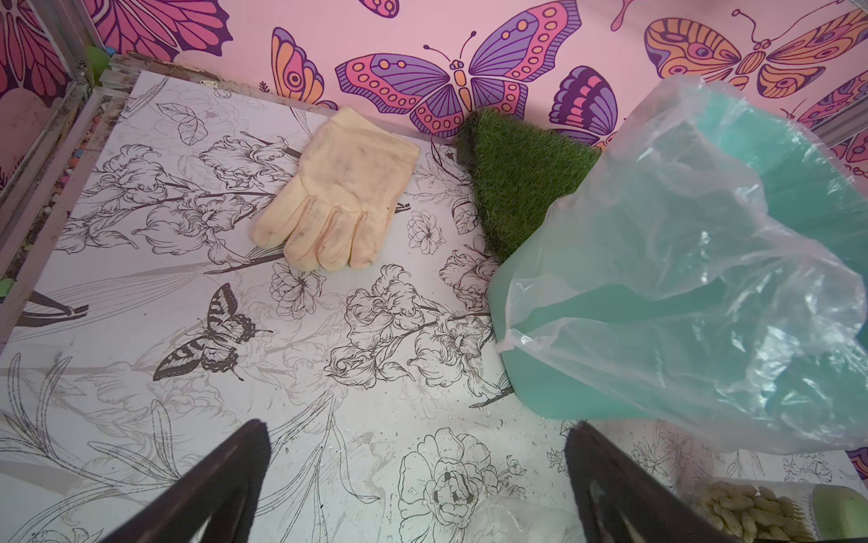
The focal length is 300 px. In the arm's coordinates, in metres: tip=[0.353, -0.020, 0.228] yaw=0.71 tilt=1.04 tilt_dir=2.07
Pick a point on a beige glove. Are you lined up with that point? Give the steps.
Beige glove: at (332, 208)
Where the gripper would land if it went straight down: (338, 452)
Offset right in the picture ≈ -0.040 m
Offset up in the picture ≈ 0.242 m
Picture right, in the arm's axes = (cos(yaw), sin(yaw)) = (cos(0.71), sin(0.71)) = (0.758, 0.652)
Picture up, in the arm's axes = (-sin(yaw), cos(yaw)) = (-0.652, 0.758)
Move = offset right × picture right + offset up × picture up = -0.040 × (0.758, 0.652) + 0.242 × (-0.652, 0.758) = (-0.188, 0.157) m
Target = tip + move = (0.353, -0.020) + (-0.188, 0.157) = (0.165, 0.137) m
Distance to move = √((-0.188)² + 0.157²) = 0.245 m
Lined up (within 0.02 m)? 0.245 ≥ 0.02, so no
